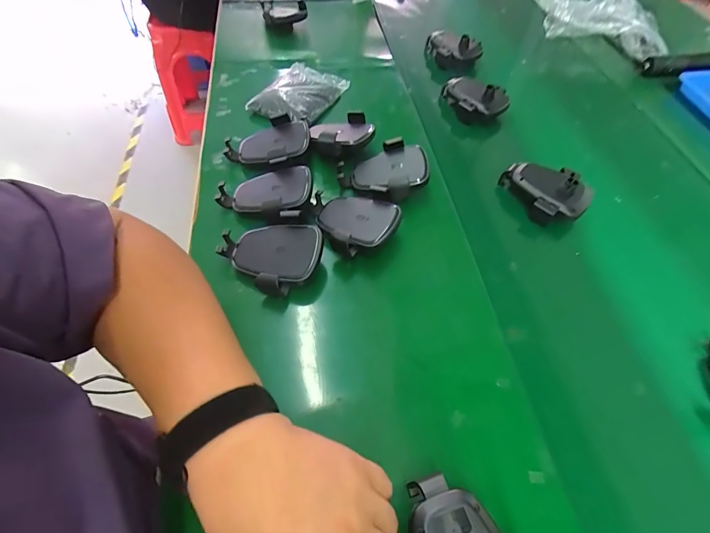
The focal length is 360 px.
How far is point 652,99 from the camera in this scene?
666 mm

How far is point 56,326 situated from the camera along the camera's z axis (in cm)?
23.4

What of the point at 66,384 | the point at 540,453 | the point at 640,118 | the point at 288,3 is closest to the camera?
the point at 66,384

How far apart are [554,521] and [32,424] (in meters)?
0.368

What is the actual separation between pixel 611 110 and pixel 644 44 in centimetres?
26.3

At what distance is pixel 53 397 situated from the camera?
0.638 ft

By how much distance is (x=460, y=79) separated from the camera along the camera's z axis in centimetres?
64.8

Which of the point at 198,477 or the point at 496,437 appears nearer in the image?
the point at 198,477

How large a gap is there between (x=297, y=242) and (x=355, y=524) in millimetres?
265

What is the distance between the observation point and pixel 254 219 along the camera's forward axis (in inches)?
17.62

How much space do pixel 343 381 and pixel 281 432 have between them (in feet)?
0.440

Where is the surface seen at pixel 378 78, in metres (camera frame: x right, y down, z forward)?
(0.043, -0.348, 0.675)

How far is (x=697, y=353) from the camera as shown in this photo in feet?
1.284

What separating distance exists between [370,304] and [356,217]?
105 millimetres

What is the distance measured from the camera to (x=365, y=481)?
0.235 m

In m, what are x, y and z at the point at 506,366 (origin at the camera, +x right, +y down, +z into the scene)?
(0.154, 0.102, 0.369)

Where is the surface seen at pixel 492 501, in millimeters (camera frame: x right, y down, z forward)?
(115, 196, 305)

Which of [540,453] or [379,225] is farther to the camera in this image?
[379,225]

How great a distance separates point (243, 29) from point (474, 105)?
60.3 cm

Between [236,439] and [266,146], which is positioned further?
[266,146]

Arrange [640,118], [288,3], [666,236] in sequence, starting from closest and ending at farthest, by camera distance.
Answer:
[666,236] → [640,118] → [288,3]

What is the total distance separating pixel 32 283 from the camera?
0.203 m

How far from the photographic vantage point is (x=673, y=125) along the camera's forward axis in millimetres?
611
